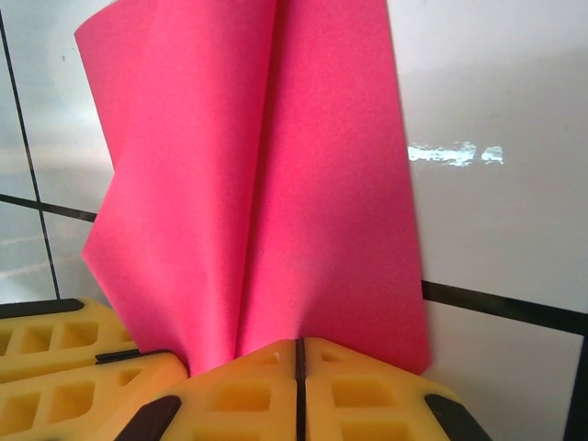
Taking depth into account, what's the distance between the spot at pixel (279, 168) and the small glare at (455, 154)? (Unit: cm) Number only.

3.6

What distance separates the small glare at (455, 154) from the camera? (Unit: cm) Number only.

6.4

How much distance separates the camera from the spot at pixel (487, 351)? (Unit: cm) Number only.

6.8

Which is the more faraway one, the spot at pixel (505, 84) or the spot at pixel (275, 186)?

spot at pixel (275, 186)

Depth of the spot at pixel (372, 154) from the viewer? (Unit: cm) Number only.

7.0

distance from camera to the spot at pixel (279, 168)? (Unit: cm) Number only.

8.1

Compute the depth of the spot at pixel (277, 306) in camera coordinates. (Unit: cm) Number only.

9.2

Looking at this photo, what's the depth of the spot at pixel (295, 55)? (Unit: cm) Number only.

7.3

